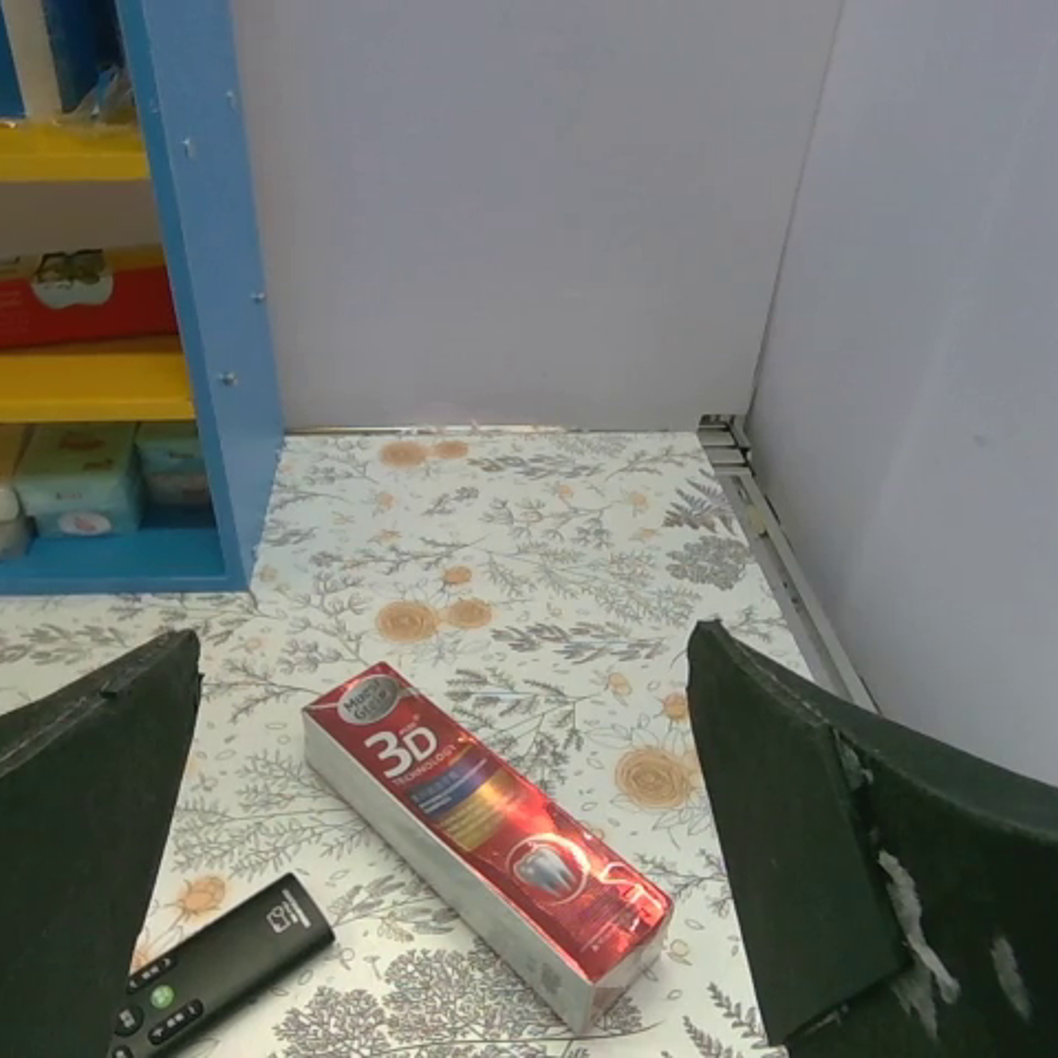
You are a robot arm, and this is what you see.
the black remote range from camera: 36.2 centimeters
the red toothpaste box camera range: 38.3 centimeters
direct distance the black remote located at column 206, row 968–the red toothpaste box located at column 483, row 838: 12.9 centimeters
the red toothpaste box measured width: 6.4 centimeters
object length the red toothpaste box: 19.8 centimeters
